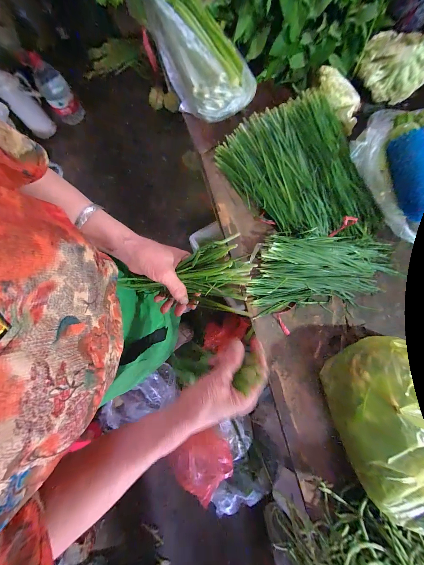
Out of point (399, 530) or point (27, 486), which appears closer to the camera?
point (27, 486)

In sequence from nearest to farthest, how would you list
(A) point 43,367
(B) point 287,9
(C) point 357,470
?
(A) point 43,367 < (C) point 357,470 < (B) point 287,9

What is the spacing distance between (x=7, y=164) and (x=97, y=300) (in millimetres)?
166

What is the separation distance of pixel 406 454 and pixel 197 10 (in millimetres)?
943

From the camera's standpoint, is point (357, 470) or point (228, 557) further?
point (228, 557)

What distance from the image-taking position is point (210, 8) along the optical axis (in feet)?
1.592

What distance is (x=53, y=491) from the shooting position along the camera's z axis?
25.1cm

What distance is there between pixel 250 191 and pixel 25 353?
1.568 ft

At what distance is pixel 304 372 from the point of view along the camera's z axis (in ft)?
1.573

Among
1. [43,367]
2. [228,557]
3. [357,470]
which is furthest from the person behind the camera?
[228,557]

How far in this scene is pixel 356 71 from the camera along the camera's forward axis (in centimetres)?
52.8

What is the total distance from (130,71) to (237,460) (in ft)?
4.512

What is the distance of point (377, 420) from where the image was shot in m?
0.379

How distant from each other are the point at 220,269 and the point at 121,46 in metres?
0.725

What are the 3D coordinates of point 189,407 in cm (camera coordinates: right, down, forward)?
(-2.8, 15.4, 26.9)

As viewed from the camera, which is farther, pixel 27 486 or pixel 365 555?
pixel 365 555

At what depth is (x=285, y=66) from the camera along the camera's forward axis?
20.18 inches

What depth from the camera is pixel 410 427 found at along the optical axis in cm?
33.9

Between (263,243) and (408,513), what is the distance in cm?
50.8

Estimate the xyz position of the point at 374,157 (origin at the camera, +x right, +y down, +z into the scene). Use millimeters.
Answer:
(359, -276, 483)

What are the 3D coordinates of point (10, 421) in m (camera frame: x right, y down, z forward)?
(-0.140, 0.097, 0.152)

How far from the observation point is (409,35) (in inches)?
20.16

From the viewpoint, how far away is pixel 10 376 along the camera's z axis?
153mm
